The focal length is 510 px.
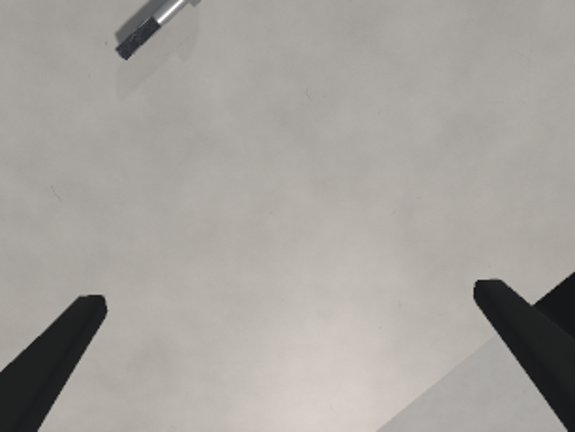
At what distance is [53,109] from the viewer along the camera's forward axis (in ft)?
1.118

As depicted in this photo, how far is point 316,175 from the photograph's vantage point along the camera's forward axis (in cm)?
35.8

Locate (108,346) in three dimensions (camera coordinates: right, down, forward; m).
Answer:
(-0.142, 0.103, 0.399)

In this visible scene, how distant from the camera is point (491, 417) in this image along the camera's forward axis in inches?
49.86

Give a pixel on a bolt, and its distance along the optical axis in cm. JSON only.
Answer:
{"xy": [160, 17], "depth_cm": 31.3}

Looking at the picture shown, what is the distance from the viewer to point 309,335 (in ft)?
1.306

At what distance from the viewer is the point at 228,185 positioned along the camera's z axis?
1.178 feet

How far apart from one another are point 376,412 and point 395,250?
5.74 inches

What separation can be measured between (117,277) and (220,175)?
11.2 cm

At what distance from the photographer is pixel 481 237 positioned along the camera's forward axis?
37.4cm

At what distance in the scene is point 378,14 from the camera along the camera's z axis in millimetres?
326

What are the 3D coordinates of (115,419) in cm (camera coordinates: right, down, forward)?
(-14.5, 17.1, 42.1)

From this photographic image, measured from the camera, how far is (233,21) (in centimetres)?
32.6
